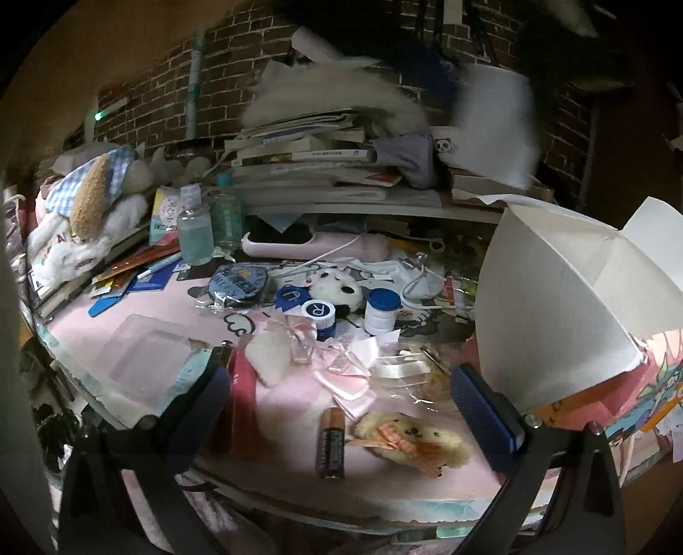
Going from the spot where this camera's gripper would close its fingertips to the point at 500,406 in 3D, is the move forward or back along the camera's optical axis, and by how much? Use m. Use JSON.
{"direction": "back", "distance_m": 0.058}

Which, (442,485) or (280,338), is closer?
(442,485)

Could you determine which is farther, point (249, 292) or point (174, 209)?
point (174, 209)

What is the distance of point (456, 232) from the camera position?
1.320ft

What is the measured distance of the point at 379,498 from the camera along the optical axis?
0.12 meters

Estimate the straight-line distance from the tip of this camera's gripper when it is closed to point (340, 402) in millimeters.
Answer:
53

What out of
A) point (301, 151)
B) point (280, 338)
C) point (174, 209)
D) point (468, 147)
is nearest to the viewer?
point (468, 147)

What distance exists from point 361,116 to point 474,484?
53.9 cm

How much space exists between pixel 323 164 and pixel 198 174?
295mm

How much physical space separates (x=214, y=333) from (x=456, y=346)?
22.9 cm

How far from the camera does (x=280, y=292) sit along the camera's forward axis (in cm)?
24.1

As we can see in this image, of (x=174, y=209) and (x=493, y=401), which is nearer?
(x=493, y=401)

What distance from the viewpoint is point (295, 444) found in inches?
5.67

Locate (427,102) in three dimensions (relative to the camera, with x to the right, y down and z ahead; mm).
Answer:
(218, -469, 506)

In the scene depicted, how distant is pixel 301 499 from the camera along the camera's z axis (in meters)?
0.11

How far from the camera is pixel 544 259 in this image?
0.323ft

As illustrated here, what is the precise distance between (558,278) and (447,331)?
0.560 ft

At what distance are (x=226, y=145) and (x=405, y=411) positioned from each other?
1.671ft

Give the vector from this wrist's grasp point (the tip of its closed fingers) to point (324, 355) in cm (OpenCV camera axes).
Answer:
(-1.3, 1.1, 5.3)

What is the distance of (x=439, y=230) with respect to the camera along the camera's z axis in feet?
1.35

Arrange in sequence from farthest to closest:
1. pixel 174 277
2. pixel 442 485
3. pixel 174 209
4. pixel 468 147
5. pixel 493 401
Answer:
pixel 174 209
pixel 174 277
pixel 442 485
pixel 468 147
pixel 493 401

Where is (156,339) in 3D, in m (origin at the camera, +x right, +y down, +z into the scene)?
(-0.178, 0.048, 0.202)

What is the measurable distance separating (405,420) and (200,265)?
0.31 meters

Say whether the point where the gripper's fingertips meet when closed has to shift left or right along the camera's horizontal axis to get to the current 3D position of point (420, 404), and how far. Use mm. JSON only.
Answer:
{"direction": "right", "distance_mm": 58}

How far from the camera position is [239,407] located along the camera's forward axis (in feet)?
0.48

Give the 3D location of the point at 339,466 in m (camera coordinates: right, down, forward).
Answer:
(-0.001, 0.101, 0.124)

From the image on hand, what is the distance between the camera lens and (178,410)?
6.9 centimetres
